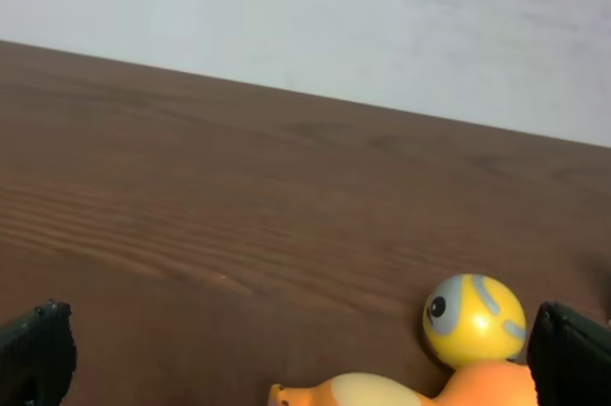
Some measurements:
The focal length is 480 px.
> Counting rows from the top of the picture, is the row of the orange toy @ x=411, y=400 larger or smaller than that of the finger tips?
larger
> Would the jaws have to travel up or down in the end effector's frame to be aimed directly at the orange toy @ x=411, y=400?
down
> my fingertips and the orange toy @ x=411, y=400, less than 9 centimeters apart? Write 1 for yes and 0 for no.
0
